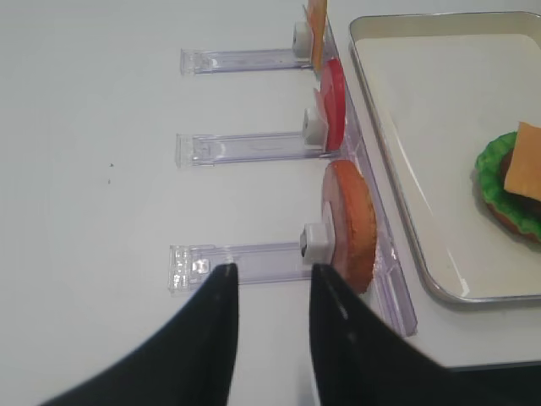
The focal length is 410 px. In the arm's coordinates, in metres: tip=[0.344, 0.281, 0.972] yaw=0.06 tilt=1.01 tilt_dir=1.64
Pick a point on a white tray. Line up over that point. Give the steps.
White tray: pixel (451, 80)
Going straight down, the gripper lands at: (279, 401)
Gap right in the picture ≈ 0.204 m
Gap up in the picture ≈ 0.324 m
Picture right, in the arm's axes = (cos(yaw), sin(yaw)) = (cos(0.06), sin(0.06)) = (0.998, 0.060)
Picture up, in the arm's axes = (-sin(yaw), cos(yaw)) = (-0.060, 0.998)
Move = gap right × picture right + gap up × picture up = 0.204 × (0.998, 0.060) + 0.324 × (-0.060, 0.998) = (0.184, 0.336) m
Goal = tip + move = (0.344, 0.281) + (0.184, 0.336) = (0.528, 0.617) m
Distance to move = √(0.184² + 0.336²) = 0.383 m
Lined up before moving (within 0.02 m)? 0.383 ≥ 0.02, so no
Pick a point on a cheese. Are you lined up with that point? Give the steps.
Cheese: pixel (522, 179)
Going straight down, the gripper lands at: (279, 401)
Gap right in the picture ≈ 0.197 m
Gap up in the picture ≈ 0.147 m
Picture right, in the arm's axes = (cos(yaw), sin(yaw)) = (cos(0.06), sin(0.06)) = (0.998, 0.060)
Picture up, in the arm's axes = (-sin(yaw), cos(yaw)) = (-0.060, 0.998)
Move = gap right × picture right + gap up × picture up = 0.197 × (0.998, 0.060) + 0.147 × (-0.060, 0.998) = (0.188, 0.159) m
Goal = tip + move = (0.344, 0.281) + (0.188, 0.159) = (0.532, 0.440) m
Distance to move = √(0.188² + 0.159²) = 0.246 m
Lined up (within 0.02 m)? 0.246 ≥ 0.02, so no
